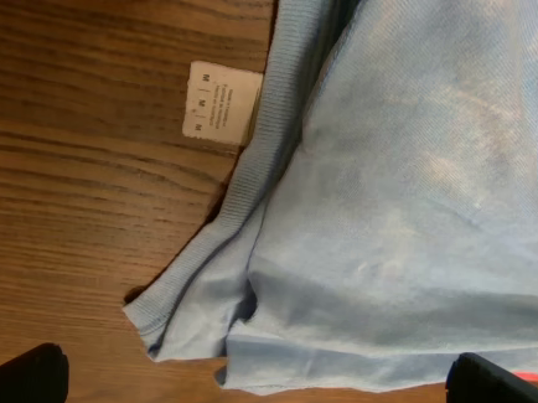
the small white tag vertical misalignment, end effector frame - 0.054 metres up.
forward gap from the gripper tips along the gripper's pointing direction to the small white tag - 0.072 metres.
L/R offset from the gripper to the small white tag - 0.011 metres left.
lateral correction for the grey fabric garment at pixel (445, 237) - 0.086 metres right.
